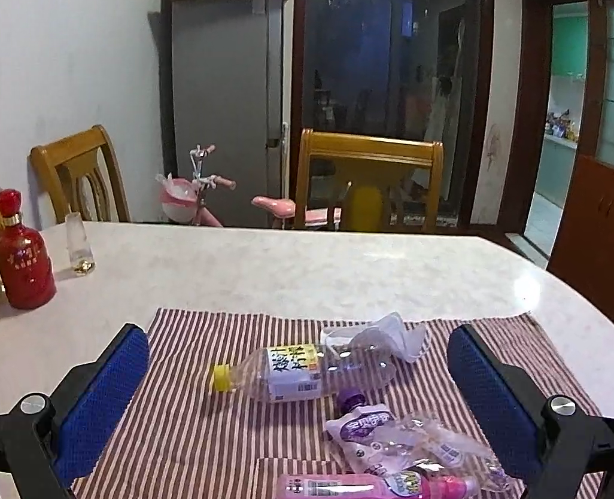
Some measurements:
Operator: Which sits further from the lens, point (x=350, y=1) or the plastic wrapper @ (x=418, y=440)?
Robot: Point (x=350, y=1) lies farther out.
Operator: How far are the striped cloth @ (x=191, y=464) and the table @ (x=358, y=267) from each other (centimetres)?
Robot: About 46 centimeters apart.
Operator: How much deeper does the table @ (x=358, y=267) sit in the image than the striped cloth @ (x=191, y=464) (centimetres)?
Robot: Looks like 38 centimeters.
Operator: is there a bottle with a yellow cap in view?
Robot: yes, a clear bottle with a yellow cap is lying on its side.
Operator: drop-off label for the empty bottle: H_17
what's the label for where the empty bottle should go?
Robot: H_17
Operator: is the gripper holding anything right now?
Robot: no, its jaws are open and not holding anything.
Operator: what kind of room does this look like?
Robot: a home dining area
Operator: Depth to the crumpled white tissue @ (x=397, y=332), please. Give it in centimetres.
Robot: Roughly 39 centimeters.
